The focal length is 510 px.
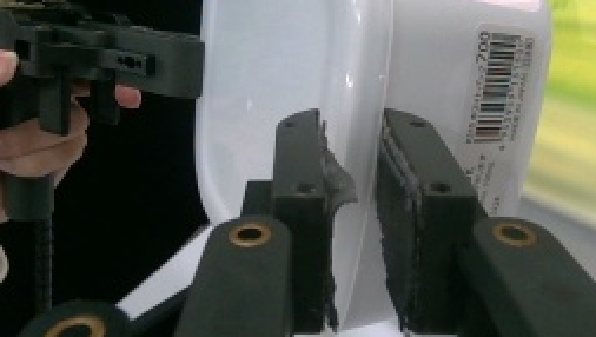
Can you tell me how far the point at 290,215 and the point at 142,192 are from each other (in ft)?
3.965

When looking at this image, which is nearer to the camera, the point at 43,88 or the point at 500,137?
the point at 500,137

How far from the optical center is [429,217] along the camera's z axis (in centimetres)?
7.5

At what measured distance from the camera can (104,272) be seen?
4.156 feet

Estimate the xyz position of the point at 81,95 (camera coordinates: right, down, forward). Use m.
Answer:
(-0.111, -0.038, 0.261)

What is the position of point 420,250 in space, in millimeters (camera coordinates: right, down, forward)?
(18, 12, 77)

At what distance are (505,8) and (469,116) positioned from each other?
1.14 inches

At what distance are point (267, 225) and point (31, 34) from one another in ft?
0.580

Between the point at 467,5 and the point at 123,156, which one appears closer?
the point at 467,5

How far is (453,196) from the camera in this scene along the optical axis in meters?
0.074

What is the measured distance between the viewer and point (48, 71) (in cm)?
20.9

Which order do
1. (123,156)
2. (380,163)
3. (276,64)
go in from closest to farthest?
1. (380,163)
2. (276,64)
3. (123,156)

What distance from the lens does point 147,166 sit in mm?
1205

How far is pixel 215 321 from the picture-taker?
0.054 meters

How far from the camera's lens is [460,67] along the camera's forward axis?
120mm

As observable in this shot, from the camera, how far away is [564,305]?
0.057 meters

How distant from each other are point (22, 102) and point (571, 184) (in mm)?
251

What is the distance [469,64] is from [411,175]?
53mm

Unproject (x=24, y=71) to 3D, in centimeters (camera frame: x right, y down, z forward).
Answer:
(-11.2, -4.0, 20.9)

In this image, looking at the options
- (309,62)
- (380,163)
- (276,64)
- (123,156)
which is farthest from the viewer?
(123,156)

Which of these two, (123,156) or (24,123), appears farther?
(123,156)

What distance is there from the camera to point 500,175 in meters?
0.153
